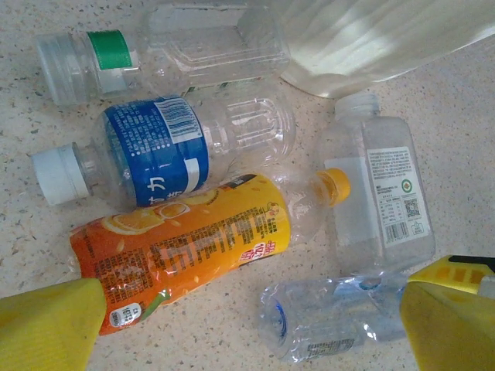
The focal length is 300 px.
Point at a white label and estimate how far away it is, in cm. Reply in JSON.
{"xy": [404, 223], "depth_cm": 26.5}
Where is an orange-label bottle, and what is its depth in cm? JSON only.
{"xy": [151, 254], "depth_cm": 15.5}
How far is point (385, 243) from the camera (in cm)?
24.9
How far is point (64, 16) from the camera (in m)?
0.209
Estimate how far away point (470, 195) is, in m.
0.414
